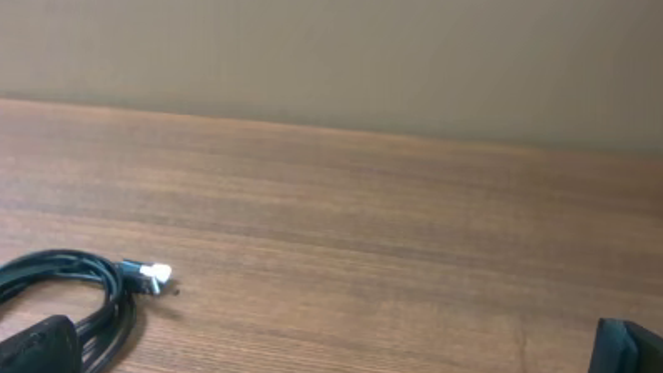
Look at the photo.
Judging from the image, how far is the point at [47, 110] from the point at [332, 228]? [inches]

16.6 in

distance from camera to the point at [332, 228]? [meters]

0.458 m

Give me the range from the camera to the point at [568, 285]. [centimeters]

40.3 cm

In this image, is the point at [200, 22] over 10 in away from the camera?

yes

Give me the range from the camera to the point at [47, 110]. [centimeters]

65.9 cm

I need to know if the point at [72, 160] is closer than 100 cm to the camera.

yes

